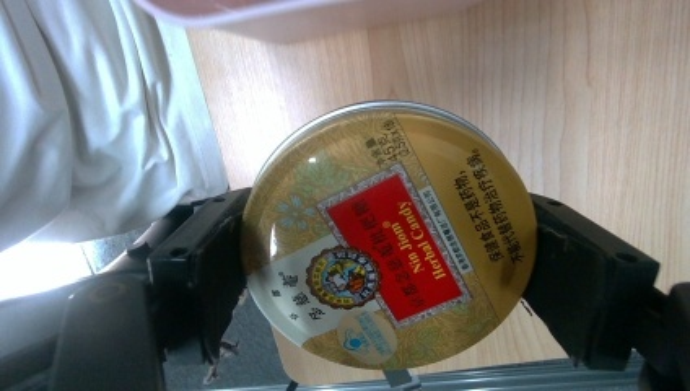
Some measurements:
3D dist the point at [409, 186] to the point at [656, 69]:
256 millimetres
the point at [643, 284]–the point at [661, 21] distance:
245 millimetres
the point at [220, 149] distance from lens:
255 millimetres
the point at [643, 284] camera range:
63 millimetres
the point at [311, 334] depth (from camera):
87 millimetres
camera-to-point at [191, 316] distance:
67 millimetres
